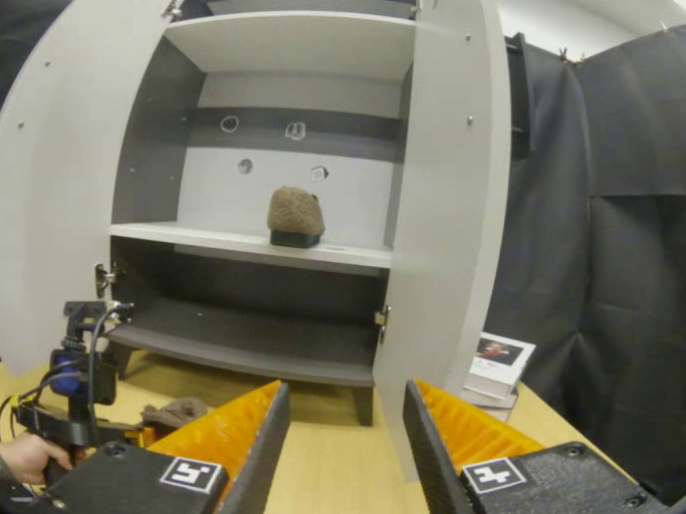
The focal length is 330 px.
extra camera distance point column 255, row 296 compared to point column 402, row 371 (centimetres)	40.2
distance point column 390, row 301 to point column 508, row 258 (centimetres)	73.6
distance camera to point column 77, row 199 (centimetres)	33.9
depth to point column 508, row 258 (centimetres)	97.6
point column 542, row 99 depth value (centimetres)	90.0
